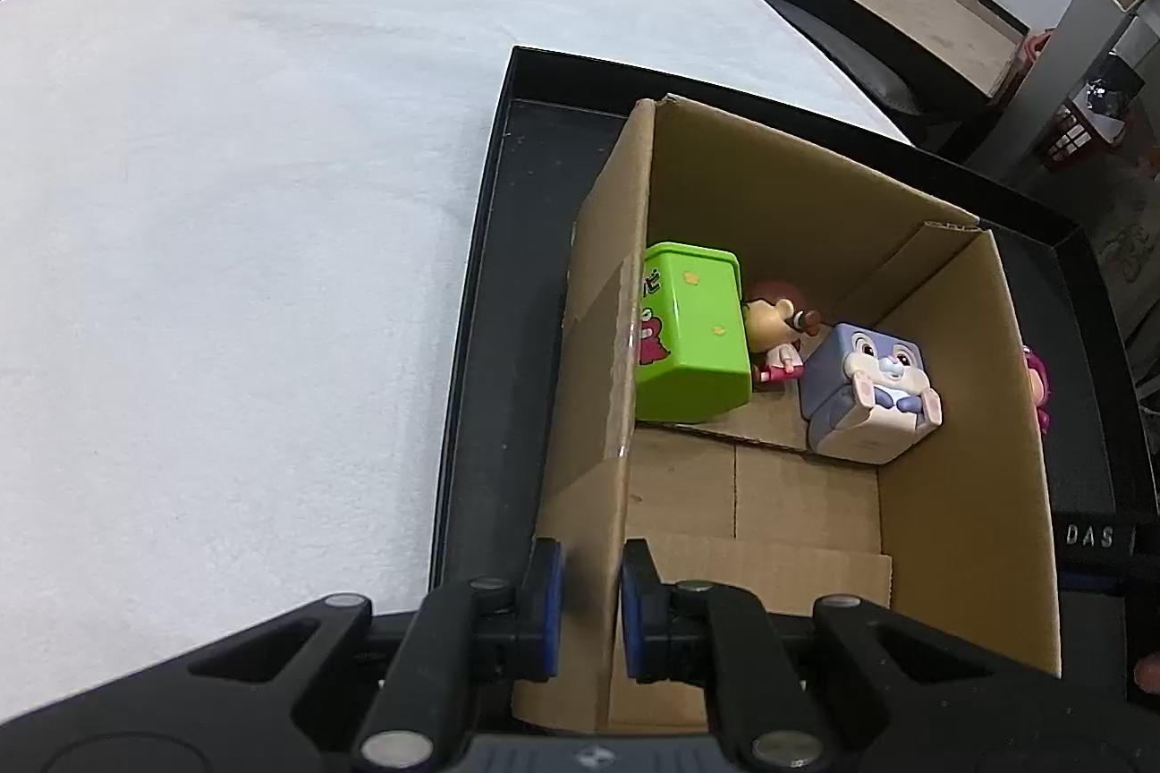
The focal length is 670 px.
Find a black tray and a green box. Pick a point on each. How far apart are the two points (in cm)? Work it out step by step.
Black tray: pixel (563, 111), depth ≈ 33.5 cm
Green box: pixel (691, 374), depth ≈ 21.8 cm
Difference in the image plane ≈ 15.4 cm
Depth difference = 33.5 - 21.8 = 11.7 cm
Total distance = √(difference in the image plane² + depth difference²) = √(15.4² + 11.7²) = 19.3 cm
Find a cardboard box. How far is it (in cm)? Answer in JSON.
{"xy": [945, 535], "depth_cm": 22.9}
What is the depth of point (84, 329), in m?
0.222
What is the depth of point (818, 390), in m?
0.262
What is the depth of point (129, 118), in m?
0.272
